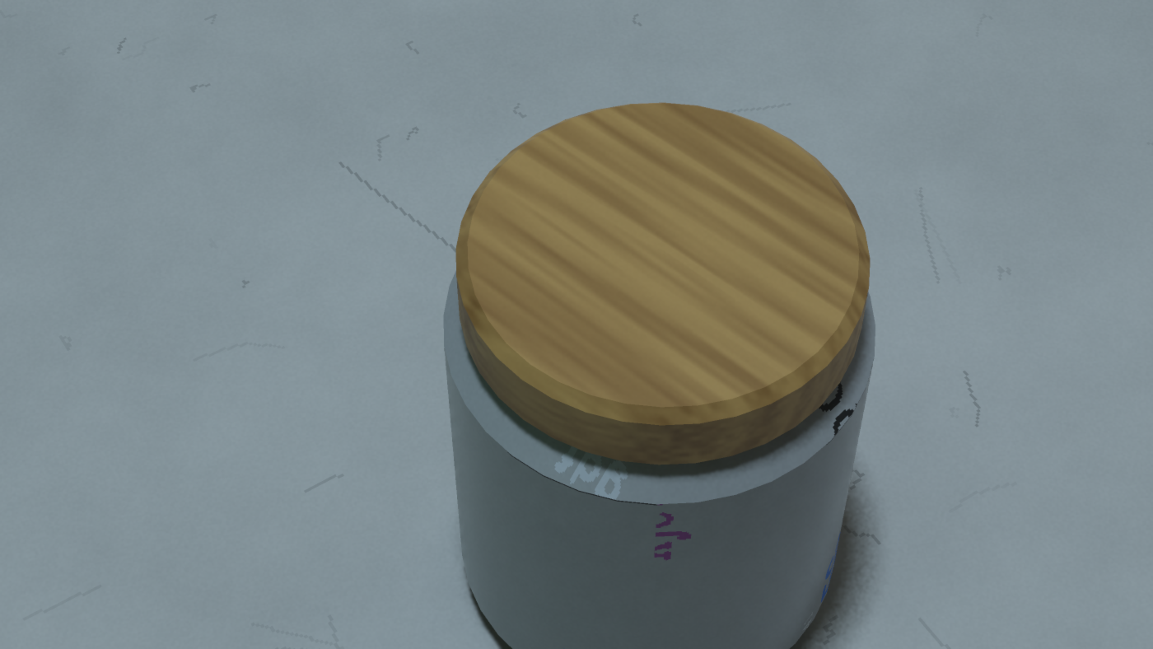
Need depth of the spot at (417, 83) from the camera.
A. 30.8 centimeters
B. 48.9 centimeters
B
Need depth of the jar at (655, 382) from the camera.
A. 18.1 centimeters
B. 32.0 centimeters
B
Need depth of the spot at (847, 554) from the camera.
A. 41.1 centimeters
B. 82.7 centimeters
A
Need depth of the spot at (838, 422) from the camera.
A. 33.9 centimeters
B. 63.5 centimeters
A
Need depth of the spot at (445, 463) from the camera.
A. 27.8 centimeters
B. 42.4 centimeters
C. 18.3 centimeters
B
Need depth of the spot at (620, 529) from the camera.
A. 64.5 centimeters
B. 33.7 centimeters
C. 123.4 centimeters
B
How much distance separates the camera from the spot at (490, 542)?
A. 36.8 centimeters
B. 106.2 centimeters
C. 62.5 centimeters
A
For this image, determine the depth of the spot at (513, 600).
A. 37.6 centimeters
B. 69.1 centimeters
C. 127.2 centimeters
A
